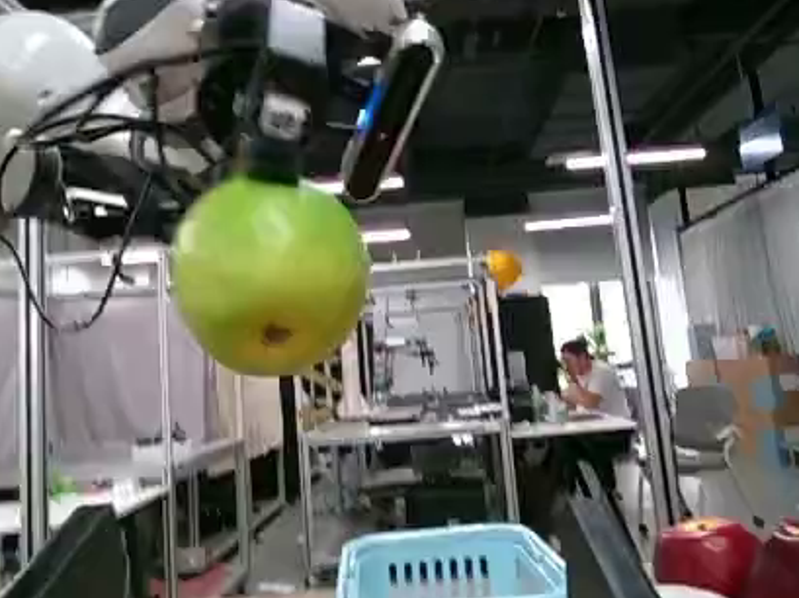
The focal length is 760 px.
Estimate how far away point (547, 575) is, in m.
0.769
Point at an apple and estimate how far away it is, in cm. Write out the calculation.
Position in the image: (272, 274)
Edge pixels: (172, 264), (365, 292)
Span in pixels = √((365 - 172)² + (292 - 264)²) = 195 px
Physical span ≈ 9.0 cm
Depth = focal length · physical span / span in pixels = 760 · 9.0 / 195 = 35.1 cm
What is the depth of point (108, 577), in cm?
13.4
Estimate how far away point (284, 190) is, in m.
0.347
